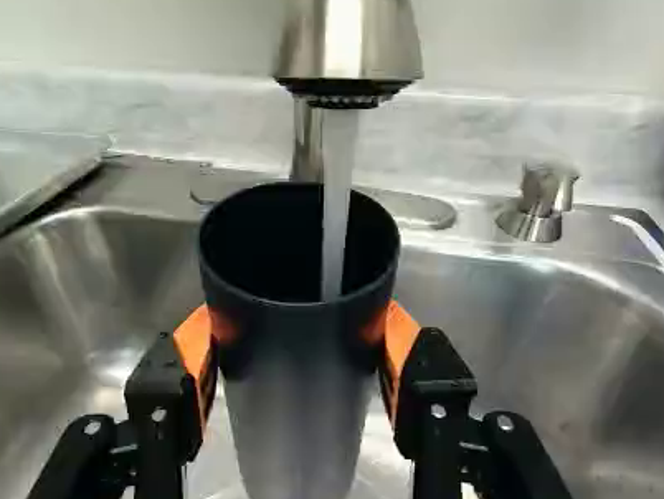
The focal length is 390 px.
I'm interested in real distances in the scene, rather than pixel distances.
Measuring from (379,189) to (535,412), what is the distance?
258 millimetres

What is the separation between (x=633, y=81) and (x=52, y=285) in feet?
1.946

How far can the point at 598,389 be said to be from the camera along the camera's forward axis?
33.9 centimetres

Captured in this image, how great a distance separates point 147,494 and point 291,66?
0.417 feet

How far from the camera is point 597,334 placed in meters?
0.333

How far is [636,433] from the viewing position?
12.07 inches

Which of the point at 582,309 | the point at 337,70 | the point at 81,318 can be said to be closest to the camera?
the point at 337,70

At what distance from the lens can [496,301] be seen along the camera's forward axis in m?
0.360

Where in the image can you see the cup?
(294, 412)

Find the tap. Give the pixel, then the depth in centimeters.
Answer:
(347, 14), 12.2 centimeters

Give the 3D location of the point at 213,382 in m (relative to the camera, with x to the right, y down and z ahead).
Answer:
(-0.051, 0.057, 0.167)

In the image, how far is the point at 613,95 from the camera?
398 mm

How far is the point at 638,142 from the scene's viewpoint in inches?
15.76

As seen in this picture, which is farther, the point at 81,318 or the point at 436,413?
the point at 81,318

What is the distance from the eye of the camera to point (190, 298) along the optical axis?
40.9cm

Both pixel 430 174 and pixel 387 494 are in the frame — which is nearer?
pixel 387 494

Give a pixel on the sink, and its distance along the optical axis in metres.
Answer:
(641, 441), 0.300 metres

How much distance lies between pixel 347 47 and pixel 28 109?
0.526 metres

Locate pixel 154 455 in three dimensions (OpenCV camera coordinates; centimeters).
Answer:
(-5.0, 5.8, 10.8)

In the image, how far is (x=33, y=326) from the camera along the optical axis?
351 mm
